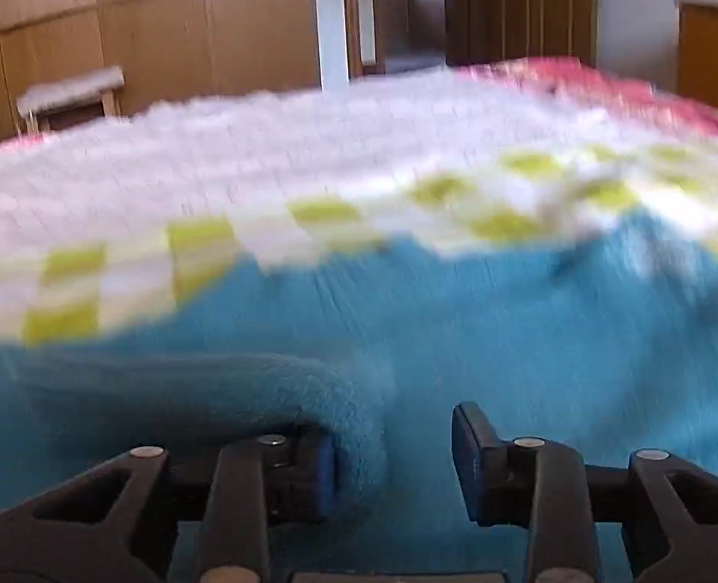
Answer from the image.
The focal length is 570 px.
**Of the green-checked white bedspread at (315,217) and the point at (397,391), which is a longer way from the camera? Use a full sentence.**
Of the green-checked white bedspread at (315,217) and the point at (397,391), the one with the larger depth is the green-checked white bedspread at (315,217).

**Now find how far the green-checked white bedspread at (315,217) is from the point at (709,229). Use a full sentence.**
In the real scene, the point at (709,229) and the green-checked white bedspread at (315,217) are separated by 33.6 centimetres, point to point.

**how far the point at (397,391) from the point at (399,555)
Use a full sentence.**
The distance separating the point at (397,391) and the point at (399,555) is roughly 8.9 centimetres.

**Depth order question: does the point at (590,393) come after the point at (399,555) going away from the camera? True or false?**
True.

